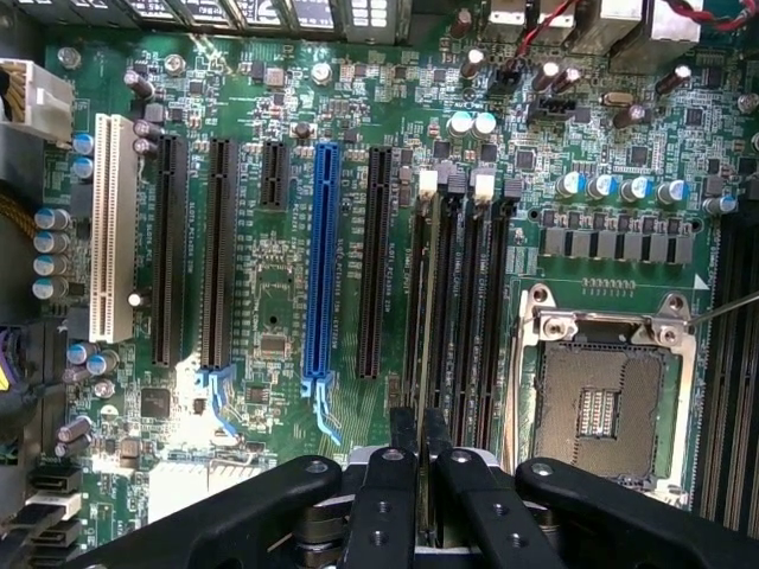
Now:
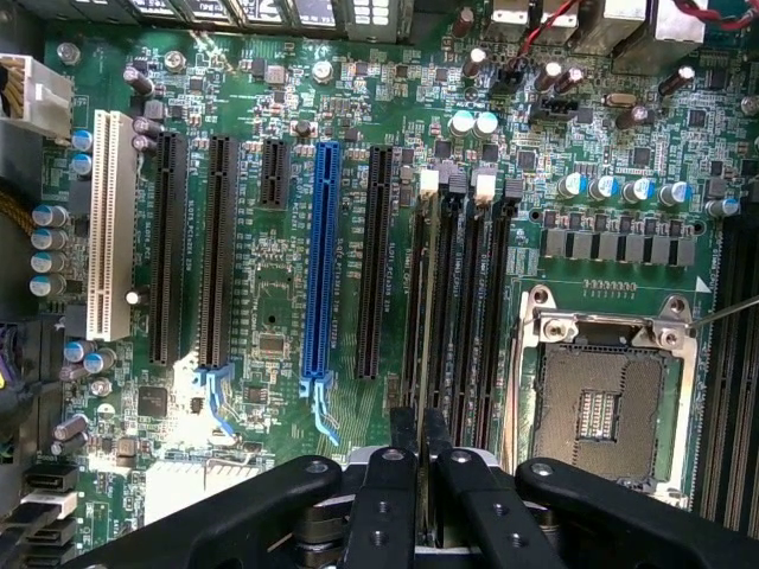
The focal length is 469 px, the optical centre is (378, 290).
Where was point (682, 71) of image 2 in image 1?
[679, 70]
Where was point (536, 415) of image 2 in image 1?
[537, 413]
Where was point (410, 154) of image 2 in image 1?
[409, 155]
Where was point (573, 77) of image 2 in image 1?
[570, 77]
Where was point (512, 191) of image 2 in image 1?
[511, 190]
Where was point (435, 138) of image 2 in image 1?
[434, 138]
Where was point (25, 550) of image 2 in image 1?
[30, 551]
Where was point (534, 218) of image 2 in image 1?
[533, 217]
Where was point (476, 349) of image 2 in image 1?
[476, 348]
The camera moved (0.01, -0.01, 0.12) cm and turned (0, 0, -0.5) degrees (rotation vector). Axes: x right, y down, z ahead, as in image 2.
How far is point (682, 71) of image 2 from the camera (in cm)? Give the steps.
Match in image 1: (679, 70)
Lens distortion: small
Corrected for the turn = (679, 70) rotated by (0, 0, 0.5) degrees = (681, 73)
Disparity in y = 73 - 71 = 2 px, too small to triangulate
Depth by eye ≈ 17.0 cm
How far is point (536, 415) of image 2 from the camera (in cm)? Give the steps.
Match in image 1: (537, 413)
Lens distortion: small
Corrected for the turn = (537, 413) rotated by (0, 0, 0.5) degrees = (536, 414)
Disparity in y = 414 - 415 = -1 px, too small to triangulate
Depth by eye ≈ 18.9 cm
